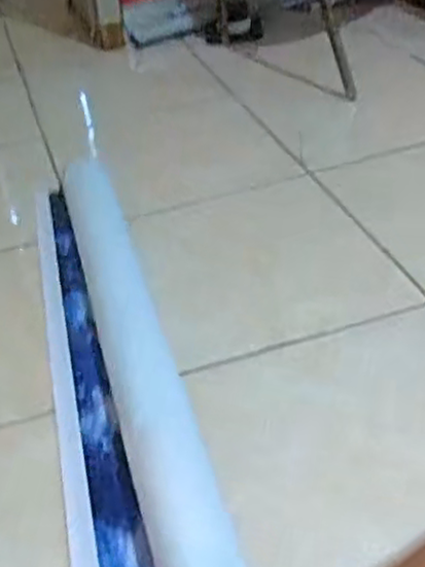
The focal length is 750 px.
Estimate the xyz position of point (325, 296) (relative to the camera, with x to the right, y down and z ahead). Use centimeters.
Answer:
(15.5, 1.9, 103.0)

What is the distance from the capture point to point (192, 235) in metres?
1.072

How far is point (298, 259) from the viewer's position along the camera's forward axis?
1063mm

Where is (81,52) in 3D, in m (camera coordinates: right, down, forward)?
(-0.334, -0.585, 1.969)

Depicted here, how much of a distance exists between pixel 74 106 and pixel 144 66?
20.1 cm

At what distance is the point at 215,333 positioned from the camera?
3.186ft

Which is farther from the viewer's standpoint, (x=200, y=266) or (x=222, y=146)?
(x=222, y=146)

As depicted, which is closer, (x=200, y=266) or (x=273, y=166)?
(x=200, y=266)

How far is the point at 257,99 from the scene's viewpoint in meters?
1.566

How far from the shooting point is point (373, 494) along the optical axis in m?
0.756

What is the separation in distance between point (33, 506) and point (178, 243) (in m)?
0.433

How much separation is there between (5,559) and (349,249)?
635mm

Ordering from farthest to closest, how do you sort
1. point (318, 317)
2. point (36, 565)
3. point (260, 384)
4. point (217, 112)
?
point (217, 112) → point (318, 317) → point (260, 384) → point (36, 565)

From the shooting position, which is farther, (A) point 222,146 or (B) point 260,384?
(A) point 222,146

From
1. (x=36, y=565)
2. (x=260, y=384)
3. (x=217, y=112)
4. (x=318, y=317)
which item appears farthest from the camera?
(x=217, y=112)

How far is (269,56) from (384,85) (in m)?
0.323

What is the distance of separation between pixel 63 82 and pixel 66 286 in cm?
91.7

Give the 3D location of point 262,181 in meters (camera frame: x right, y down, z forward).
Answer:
(0.108, -0.216, 1.633)

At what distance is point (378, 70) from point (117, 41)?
650 mm

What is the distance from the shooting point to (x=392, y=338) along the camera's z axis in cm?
93.1

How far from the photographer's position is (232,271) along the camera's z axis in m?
1.047

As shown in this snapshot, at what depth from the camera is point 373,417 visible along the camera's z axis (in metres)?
0.843

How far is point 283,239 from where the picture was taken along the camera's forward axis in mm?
1089
